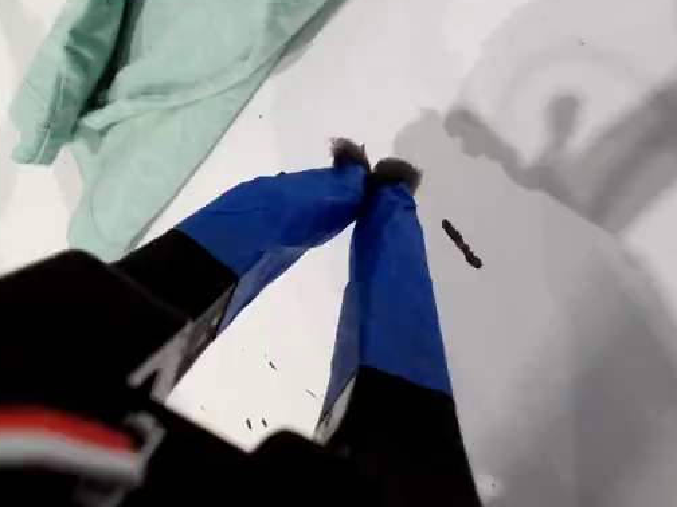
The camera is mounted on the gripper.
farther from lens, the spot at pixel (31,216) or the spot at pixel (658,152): The spot at pixel (31,216)
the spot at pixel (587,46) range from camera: 141 mm
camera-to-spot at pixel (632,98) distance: 136 mm
